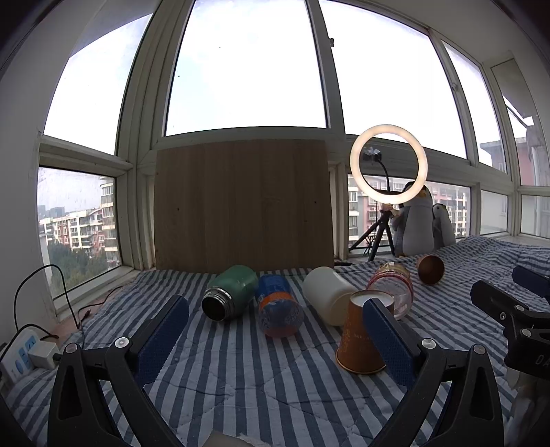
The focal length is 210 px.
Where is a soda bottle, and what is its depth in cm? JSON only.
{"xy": [278, 306], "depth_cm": 27.5}
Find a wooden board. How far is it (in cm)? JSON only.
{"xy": [242, 206], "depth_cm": 59.3}
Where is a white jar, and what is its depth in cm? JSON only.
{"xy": [327, 296], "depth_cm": 29.5}
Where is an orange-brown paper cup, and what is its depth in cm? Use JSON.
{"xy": [359, 337], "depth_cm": 18.7}
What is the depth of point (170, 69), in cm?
54.9
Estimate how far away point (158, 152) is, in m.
0.580
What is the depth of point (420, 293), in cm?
36.3
